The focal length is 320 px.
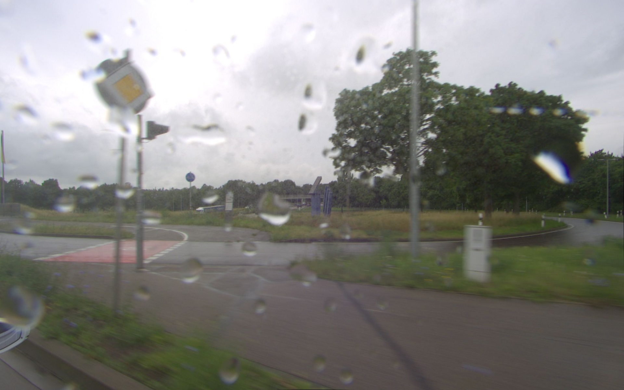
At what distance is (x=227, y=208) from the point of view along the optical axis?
2127 centimetres

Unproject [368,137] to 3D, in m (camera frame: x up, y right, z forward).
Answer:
(3.44, 3.18, 18.05)

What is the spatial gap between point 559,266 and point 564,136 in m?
21.5

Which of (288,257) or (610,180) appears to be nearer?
(288,257)

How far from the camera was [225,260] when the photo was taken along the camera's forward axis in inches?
358

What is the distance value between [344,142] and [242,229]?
8.51 meters

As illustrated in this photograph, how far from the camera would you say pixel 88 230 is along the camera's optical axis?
1605 centimetres

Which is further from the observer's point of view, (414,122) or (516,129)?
(516,129)

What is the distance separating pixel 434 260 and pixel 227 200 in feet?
53.7

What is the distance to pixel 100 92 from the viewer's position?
11.2 feet

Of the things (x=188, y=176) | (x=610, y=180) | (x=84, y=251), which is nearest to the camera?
(x=84, y=251)

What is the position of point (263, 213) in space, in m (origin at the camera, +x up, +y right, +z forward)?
(-0.86, -3.53, 22.83)

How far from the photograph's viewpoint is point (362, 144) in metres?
19.6

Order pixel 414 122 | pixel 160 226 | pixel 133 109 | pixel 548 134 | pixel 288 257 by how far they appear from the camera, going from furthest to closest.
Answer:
1. pixel 548 134
2. pixel 160 226
3. pixel 288 257
4. pixel 414 122
5. pixel 133 109

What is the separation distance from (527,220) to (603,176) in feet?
176

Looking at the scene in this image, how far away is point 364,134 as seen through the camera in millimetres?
17858

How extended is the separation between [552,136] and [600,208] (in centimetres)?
5915

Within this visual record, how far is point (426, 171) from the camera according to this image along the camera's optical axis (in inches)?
877

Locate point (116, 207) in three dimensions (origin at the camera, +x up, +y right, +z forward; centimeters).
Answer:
(-52, -1576, 2571)

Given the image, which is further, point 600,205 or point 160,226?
point 600,205

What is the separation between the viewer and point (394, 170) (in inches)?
941

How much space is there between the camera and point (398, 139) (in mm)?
19907

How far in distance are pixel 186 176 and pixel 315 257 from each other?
49.9ft
